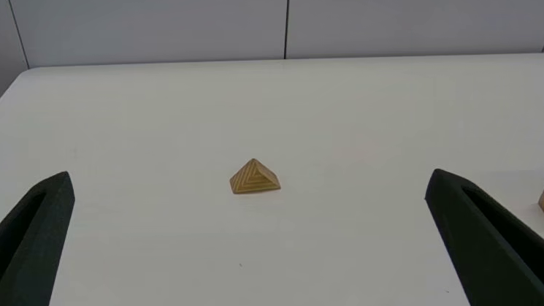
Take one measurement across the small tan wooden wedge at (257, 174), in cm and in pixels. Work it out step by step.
True span ≈ 4.4 cm
Opposite edges: (230, 178), (274, 173)
Span in pixels = √((274 - 230)² + (178 - 173)²) = 44 px
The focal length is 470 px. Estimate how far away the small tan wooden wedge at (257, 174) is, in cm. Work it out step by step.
Distance = focal length · true span / span in pixels = 470 · 4.4 / 44 = 47.0 cm
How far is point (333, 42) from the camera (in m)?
0.706
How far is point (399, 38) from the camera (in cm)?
70.3
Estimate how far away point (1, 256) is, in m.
0.092
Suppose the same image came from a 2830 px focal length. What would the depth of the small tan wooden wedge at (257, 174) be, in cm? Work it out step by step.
Distance = focal length · true span / span in pixels = 2830 · 4.4 / 44 = 283.0 cm
